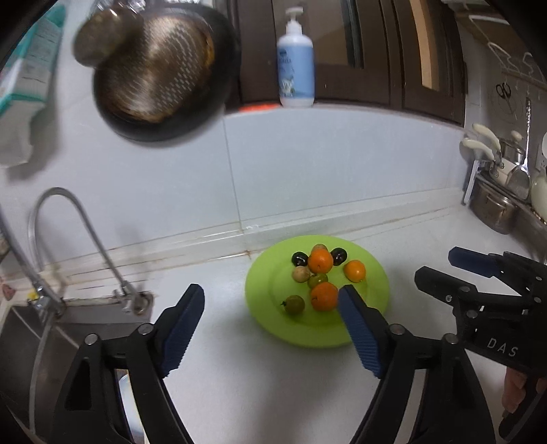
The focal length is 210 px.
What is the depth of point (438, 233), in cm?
38.5
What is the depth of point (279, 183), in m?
0.348
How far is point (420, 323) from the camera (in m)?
0.227
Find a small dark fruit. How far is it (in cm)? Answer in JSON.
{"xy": [338, 255], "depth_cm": 32.8}
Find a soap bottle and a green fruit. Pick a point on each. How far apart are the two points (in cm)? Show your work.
Soap bottle: at (291, 54), depth ≈ 23.2 cm
Green fruit: at (293, 304), depth ≈ 26.4 cm
Difference in the image plane ≈ 36.3 cm
Depth difference = 26.4 − 23.2 = 3.2 cm
Straight-line distance = √(difference in the image plane² + depth difference²) = √(36.3² + 3.2²) = 36.4 cm
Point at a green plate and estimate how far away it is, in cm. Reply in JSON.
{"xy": [268, 286], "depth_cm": 31.1}
